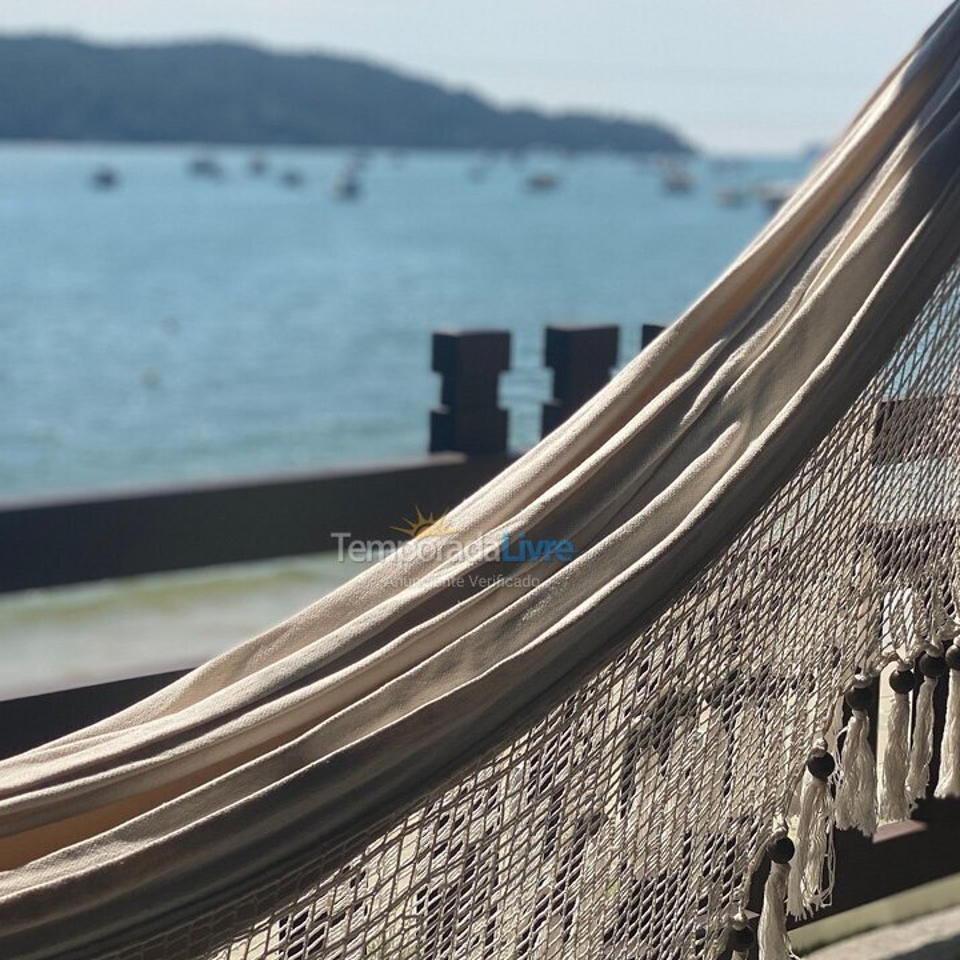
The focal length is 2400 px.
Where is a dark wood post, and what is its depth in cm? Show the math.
Pixel: (471, 392)
Edges: (470, 454), (472, 330)
Apparent size = sqrt((472 - 470)^2 + (454 - 330)^2) = 124 px
Actual size: about 18.0 cm
Depth = focal length * actual size / apparent size = 2400 * 18.0 / 124 = 348.4 cm
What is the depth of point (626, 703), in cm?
240.1
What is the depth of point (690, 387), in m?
2.51
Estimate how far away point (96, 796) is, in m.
2.26
